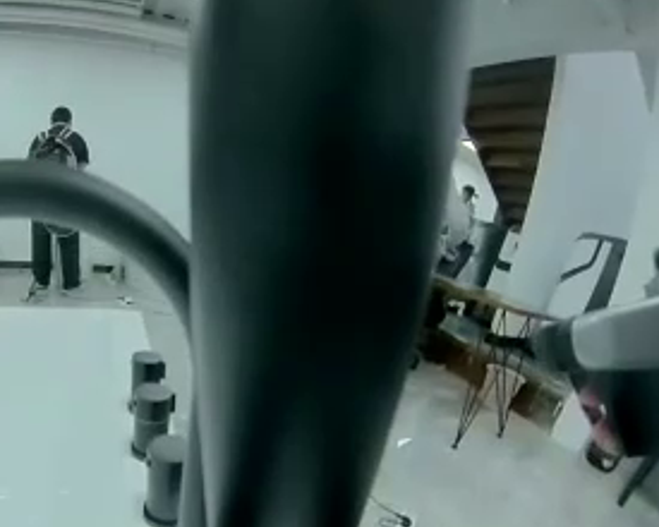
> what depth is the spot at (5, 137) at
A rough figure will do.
104 inches
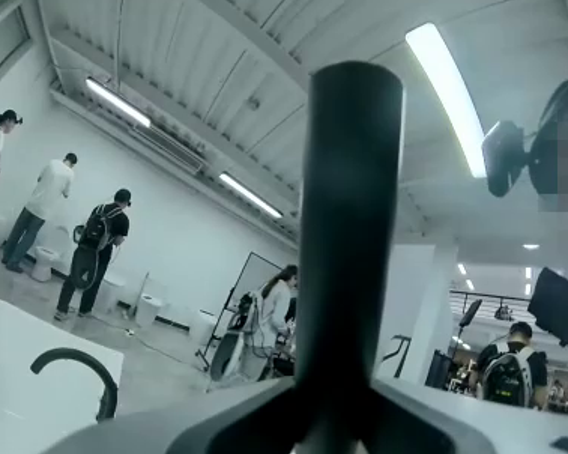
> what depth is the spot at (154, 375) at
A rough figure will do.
73 inches
